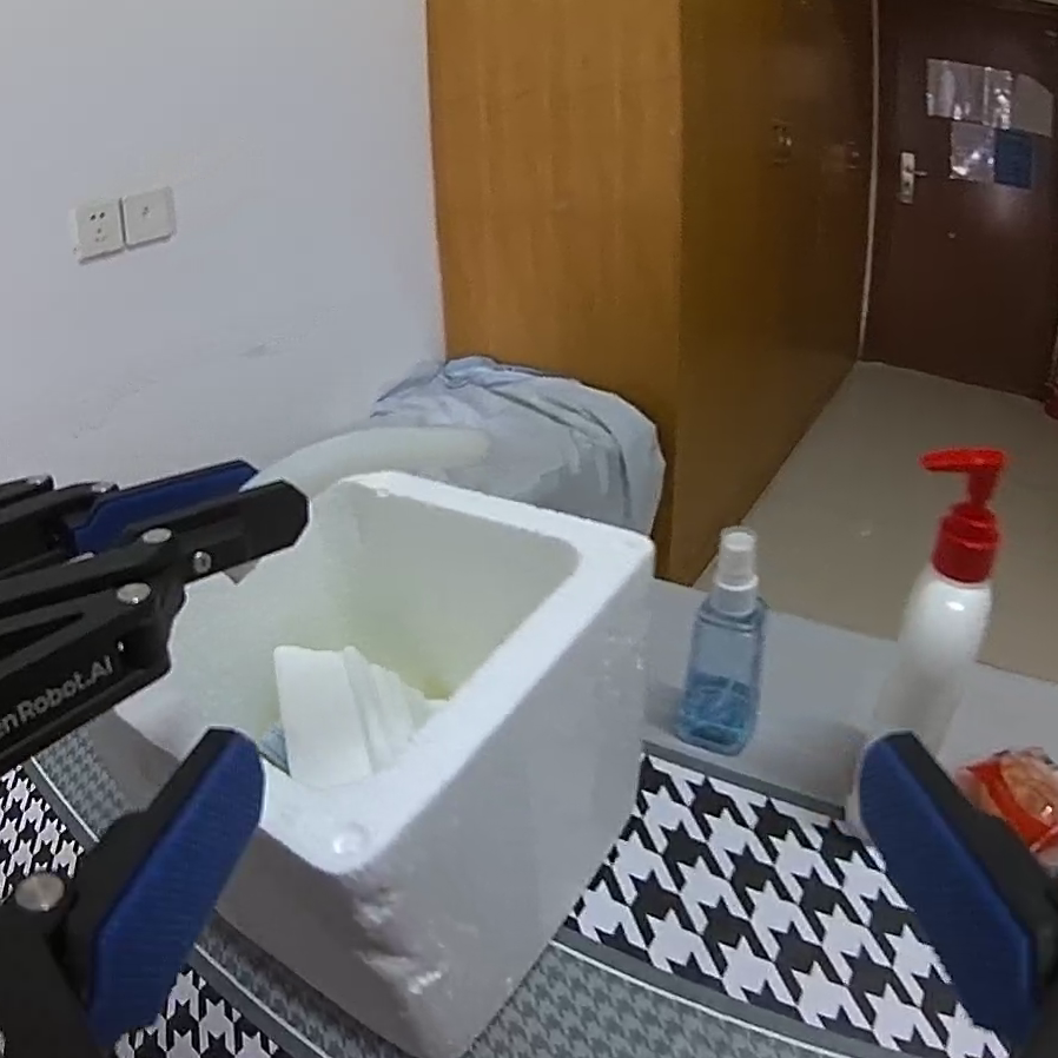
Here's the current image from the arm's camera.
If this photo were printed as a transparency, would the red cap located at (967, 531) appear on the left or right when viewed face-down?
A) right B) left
B
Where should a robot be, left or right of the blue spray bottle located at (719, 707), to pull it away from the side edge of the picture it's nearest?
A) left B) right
A
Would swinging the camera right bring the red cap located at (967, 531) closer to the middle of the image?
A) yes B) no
A
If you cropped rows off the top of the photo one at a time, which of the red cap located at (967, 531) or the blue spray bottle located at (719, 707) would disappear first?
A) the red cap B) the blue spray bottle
A
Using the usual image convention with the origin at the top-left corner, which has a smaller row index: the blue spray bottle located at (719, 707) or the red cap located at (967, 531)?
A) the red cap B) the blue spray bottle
A
